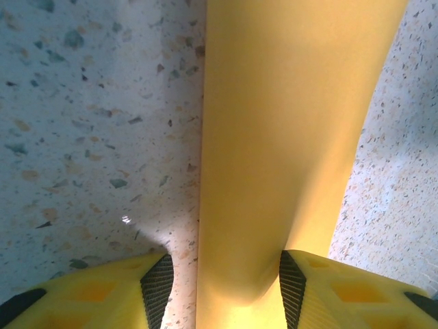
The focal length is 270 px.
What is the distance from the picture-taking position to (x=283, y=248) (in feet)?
0.356

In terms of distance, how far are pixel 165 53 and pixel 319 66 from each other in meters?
0.049

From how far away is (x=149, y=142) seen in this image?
0.234ft

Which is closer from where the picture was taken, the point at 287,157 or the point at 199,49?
the point at 199,49

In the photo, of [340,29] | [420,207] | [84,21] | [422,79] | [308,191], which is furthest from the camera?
[420,207]

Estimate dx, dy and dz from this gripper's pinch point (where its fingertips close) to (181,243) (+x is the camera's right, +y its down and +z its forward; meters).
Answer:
(-0.014, -0.007, -0.002)

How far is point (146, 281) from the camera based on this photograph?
72 mm

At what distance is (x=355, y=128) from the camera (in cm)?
11.3

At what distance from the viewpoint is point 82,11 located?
0.053 metres

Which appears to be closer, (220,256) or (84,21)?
(84,21)

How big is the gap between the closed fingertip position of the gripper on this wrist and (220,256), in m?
0.004

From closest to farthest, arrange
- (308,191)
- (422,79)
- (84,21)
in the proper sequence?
(84,21) → (308,191) → (422,79)

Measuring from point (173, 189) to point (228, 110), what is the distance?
0.029 metres

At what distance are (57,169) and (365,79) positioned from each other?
0.109 meters

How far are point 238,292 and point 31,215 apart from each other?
3.02 inches

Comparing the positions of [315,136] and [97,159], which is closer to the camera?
[97,159]

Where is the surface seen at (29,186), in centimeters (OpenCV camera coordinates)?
(-4.4, 0.5, 6.1)

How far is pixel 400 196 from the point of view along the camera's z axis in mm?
173

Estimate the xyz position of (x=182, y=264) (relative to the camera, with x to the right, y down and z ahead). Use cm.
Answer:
(-1.3, 3.6, 9.6)

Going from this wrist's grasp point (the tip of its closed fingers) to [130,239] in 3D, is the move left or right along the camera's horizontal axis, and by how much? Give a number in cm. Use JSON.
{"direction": "left", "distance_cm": 2.8}

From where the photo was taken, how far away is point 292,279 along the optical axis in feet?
0.256

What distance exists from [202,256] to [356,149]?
3.36 inches

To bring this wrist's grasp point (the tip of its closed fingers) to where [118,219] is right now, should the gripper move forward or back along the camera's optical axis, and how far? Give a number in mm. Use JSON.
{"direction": "back", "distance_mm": 17}

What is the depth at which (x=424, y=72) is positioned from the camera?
127 millimetres

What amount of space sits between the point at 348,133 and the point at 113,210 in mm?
95

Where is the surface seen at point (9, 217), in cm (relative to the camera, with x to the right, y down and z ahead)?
(-4.9, 1.2, 6.1)

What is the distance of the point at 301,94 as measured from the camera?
0.084 m
